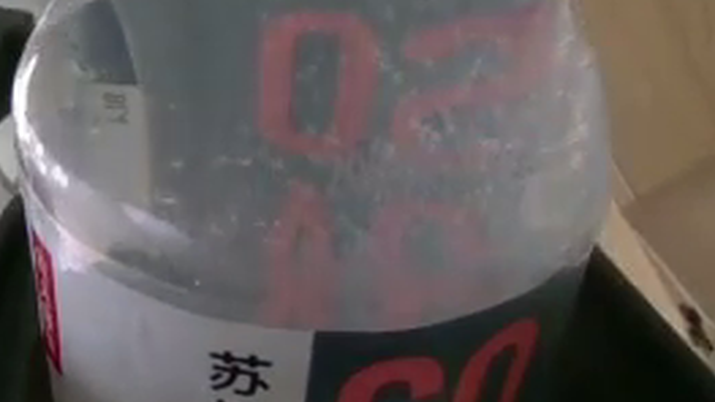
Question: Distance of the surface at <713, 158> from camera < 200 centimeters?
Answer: Yes

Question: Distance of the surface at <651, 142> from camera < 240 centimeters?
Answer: Yes

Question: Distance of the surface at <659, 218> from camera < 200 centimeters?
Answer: Yes

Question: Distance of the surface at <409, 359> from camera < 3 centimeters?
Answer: No

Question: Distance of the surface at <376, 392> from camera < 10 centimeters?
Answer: Yes

